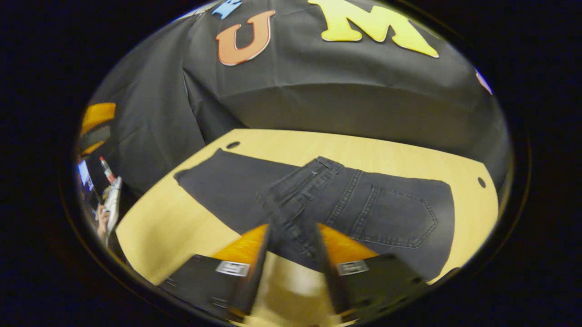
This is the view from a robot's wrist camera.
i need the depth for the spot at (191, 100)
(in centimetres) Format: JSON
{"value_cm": 59.7}
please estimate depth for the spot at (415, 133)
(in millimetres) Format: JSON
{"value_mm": 322}
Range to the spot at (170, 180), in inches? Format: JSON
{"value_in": 15.1}
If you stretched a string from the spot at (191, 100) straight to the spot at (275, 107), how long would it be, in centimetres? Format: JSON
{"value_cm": 52.7}
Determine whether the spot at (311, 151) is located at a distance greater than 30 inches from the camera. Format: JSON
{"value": false}
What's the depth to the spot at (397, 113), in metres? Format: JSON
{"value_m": 0.312}
